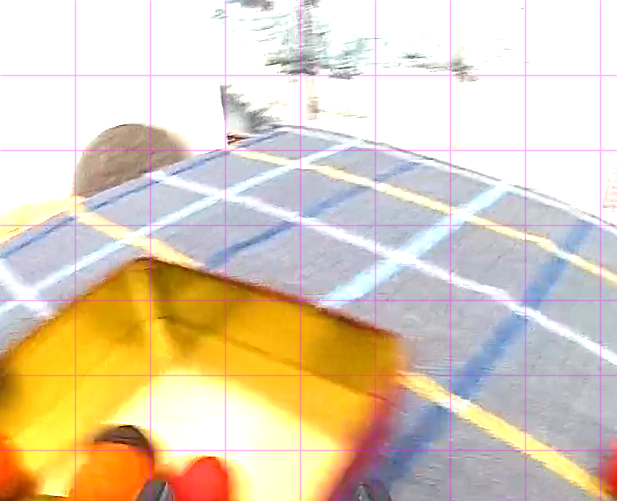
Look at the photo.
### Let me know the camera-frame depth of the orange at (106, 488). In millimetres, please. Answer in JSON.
{"estimate_mm": 142}

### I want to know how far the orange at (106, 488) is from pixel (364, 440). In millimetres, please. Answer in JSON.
{"estimate_mm": 98}

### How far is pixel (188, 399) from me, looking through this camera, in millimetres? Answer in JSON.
{"estimate_mm": 236}

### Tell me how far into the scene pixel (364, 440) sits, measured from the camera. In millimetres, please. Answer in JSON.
{"estimate_mm": 163}

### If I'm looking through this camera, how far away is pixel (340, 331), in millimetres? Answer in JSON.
{"estimate_mm": 222}

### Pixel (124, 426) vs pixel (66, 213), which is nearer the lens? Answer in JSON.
{"estimate": "pixel (124, 426)"}

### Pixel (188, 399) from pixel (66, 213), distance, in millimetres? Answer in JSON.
{"estimate_mm": 339}

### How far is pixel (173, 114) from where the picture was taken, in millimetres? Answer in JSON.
{"estimate_mm": 1742}

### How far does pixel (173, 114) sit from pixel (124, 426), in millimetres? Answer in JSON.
{"estimate_mm": 1727}

